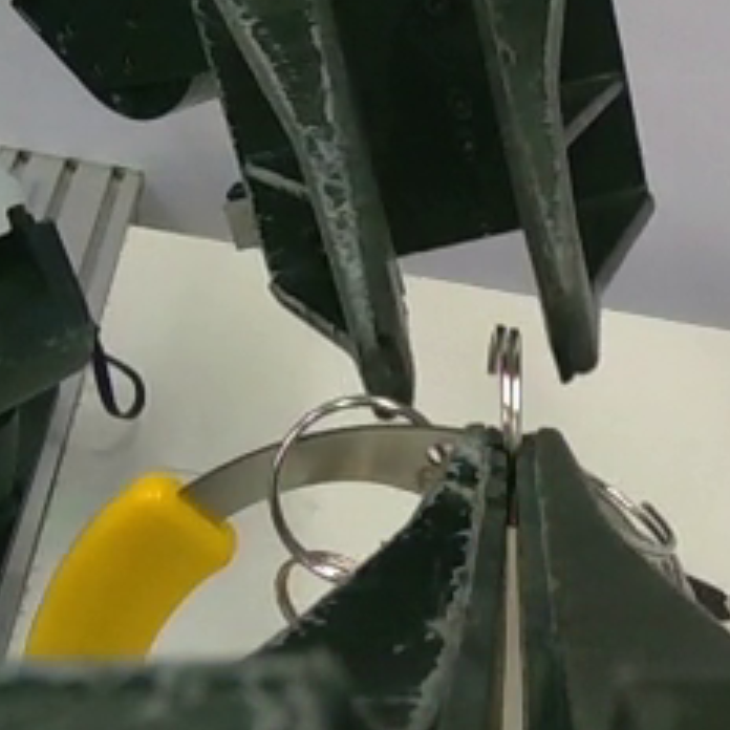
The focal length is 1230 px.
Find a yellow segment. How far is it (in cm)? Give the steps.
Location: (149, 545)
Endpoints: (76, 543), (163, 620)
Apparent size = √((163 − 76)² + (620 − 543)²) = 116 px
Physical size ≈ 1.6 cm
Distance from the camera = focal length × physical size ÷ apparent size = 1230 × 1.6 ÷ 116 = 17.0 cm
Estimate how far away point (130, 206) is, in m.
0.77
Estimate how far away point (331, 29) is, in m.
0.18
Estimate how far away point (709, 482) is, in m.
0.71
